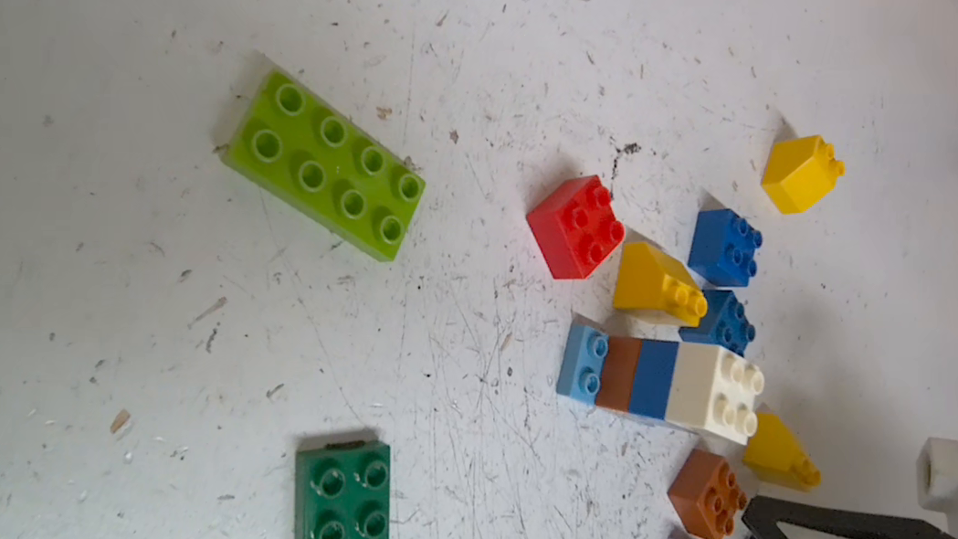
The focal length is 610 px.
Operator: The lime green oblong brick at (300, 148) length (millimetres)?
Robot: Somewhere around 63 mm.
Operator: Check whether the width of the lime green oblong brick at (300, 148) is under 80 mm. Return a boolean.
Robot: true
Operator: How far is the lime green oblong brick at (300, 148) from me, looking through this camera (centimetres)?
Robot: About 19.6 cm.
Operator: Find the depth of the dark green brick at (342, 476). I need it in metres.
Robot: Roughly 0.202 m.
